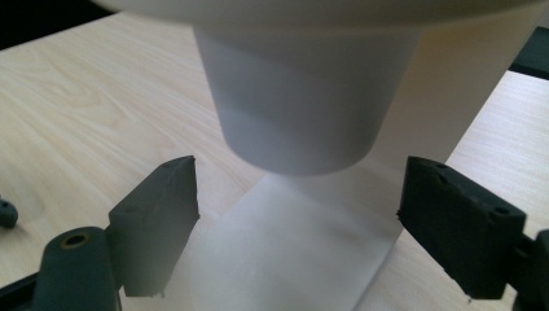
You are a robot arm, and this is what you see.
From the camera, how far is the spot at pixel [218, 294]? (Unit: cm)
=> 16.4 centimeters
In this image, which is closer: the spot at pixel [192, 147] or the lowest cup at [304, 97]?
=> the lowest cup at [304, 97]
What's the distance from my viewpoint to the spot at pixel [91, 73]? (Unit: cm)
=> 35.7 centimeters
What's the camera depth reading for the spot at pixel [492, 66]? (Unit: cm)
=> 11.4 centimeters
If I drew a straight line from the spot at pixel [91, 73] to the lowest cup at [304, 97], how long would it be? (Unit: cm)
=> 36.6 centimeters
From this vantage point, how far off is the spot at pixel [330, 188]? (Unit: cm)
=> 20.3 centimeters
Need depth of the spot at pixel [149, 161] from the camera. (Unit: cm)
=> 25.0 centimeters
